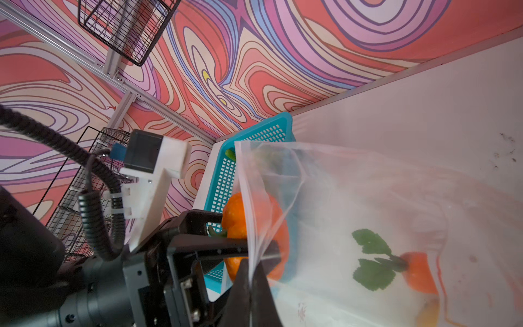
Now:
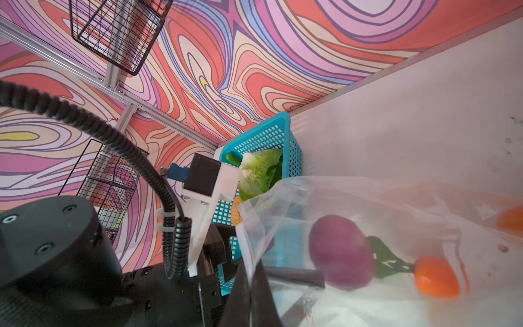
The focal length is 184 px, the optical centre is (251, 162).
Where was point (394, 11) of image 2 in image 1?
[399, 22]
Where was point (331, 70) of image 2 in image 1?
[333, 74]
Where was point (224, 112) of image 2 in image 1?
[224, 107]
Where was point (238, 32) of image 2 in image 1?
[244, 29]
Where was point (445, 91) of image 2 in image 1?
[442, 103]
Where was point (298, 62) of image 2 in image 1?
[303, 64]
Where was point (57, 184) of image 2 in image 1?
[51, 170]
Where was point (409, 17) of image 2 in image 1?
[413, 28]
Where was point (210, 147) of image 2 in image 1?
[208, 141]
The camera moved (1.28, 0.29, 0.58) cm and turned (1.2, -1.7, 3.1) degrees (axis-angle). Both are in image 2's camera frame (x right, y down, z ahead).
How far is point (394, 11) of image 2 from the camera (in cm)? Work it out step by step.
Match in image 1: (399, 22)
Lens distortion: small, but non-square pixels can throw off triangulation
Estimated depth ≈ 32.2 cm
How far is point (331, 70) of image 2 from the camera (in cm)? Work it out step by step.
Match in image 1: (333, 74)
Lens distortion: small, but non-square pixels can throw off triangulation
Estimated depth ≈ 44.3 cm
